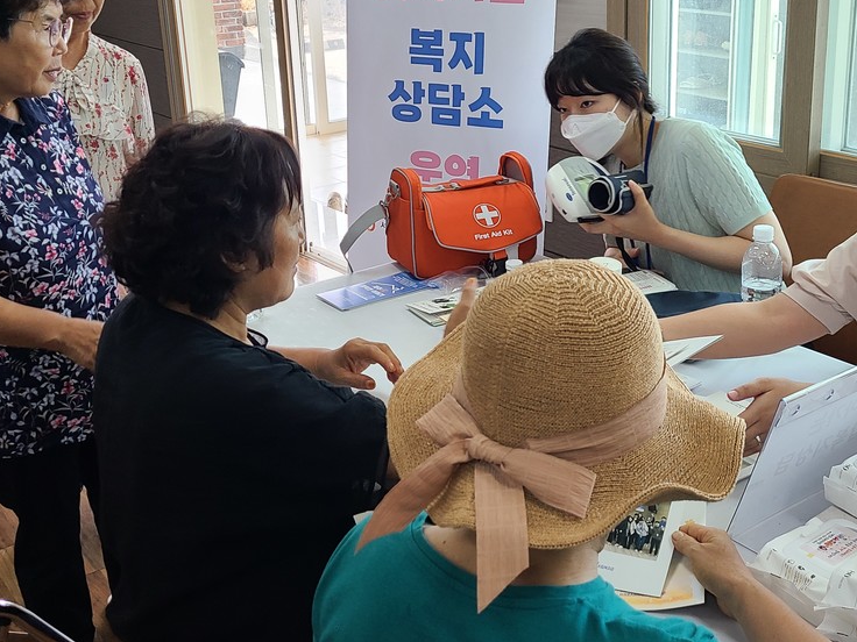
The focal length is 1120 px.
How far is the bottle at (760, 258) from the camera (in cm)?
186.2
